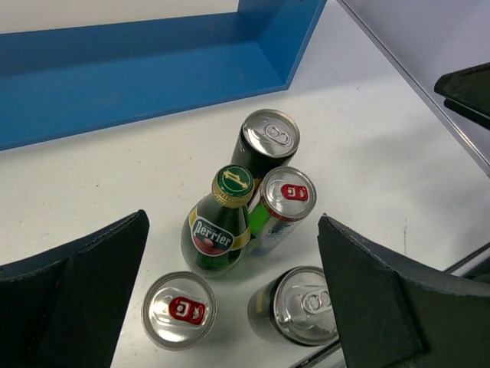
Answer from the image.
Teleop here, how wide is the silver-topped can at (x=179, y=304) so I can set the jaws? 0.050 metres
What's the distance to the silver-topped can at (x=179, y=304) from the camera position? 0.206 metres
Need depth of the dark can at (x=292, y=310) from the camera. 0.205 metres
